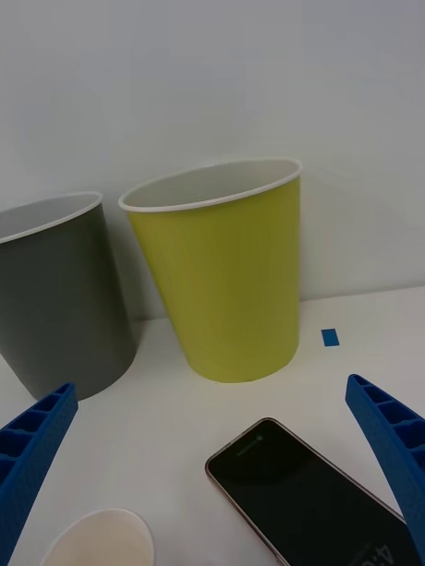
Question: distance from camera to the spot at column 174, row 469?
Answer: The camera is 34.9 centimeters from the spot at column 174, row 469.

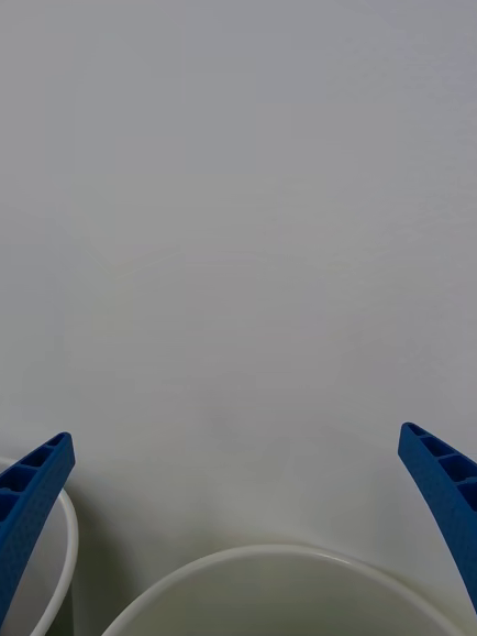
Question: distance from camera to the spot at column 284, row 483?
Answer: The camera is 24.7 centimeters from the spot at column 284, row 483.

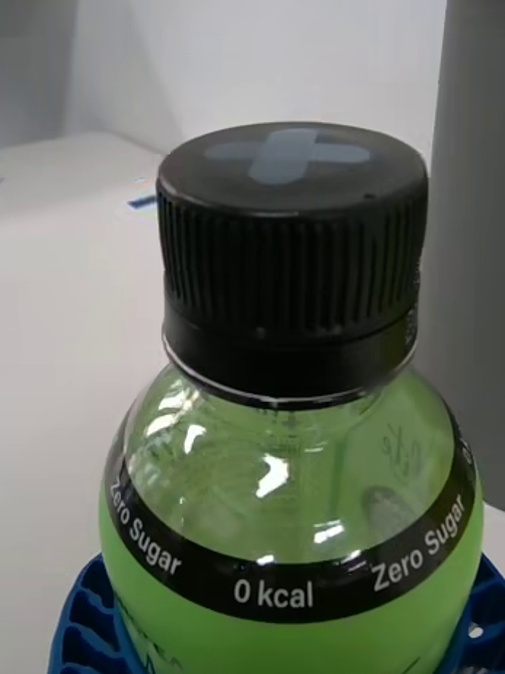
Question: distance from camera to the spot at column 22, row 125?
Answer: The camera is 103.3 centimeters from the spot at column 22, row 125.

